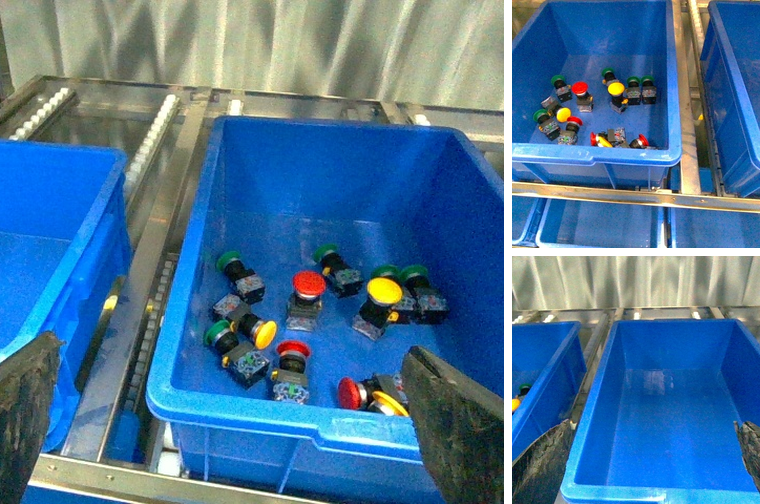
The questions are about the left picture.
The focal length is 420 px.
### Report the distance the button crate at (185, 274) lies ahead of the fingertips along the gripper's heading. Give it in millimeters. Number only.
255

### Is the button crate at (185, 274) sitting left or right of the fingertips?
left

